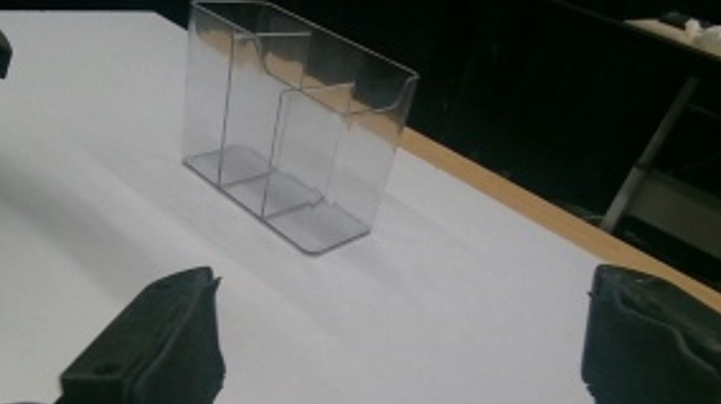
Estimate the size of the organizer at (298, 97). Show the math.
Physical size ~ 13.0 cm
Opposite edges: (190, 81), (387, 174)
Apparent size = sqrt((387 - 190)**2 + (174 - 81)**2) = 218 px
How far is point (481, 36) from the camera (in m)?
1.453
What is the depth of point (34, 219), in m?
0.281
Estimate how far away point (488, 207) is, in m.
0.421
